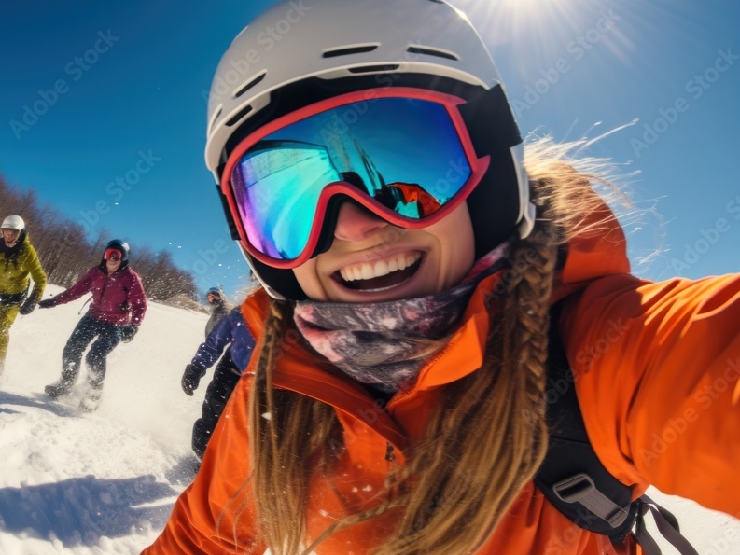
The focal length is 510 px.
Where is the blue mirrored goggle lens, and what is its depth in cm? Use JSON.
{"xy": [351, 156], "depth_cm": 39.1}
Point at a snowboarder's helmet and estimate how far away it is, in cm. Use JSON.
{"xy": [359, 64], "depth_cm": 39.9}
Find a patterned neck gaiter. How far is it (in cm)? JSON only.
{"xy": [389, 329], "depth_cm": 32.8}
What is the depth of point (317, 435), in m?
0.36
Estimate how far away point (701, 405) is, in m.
0.23
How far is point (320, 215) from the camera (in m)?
0.39
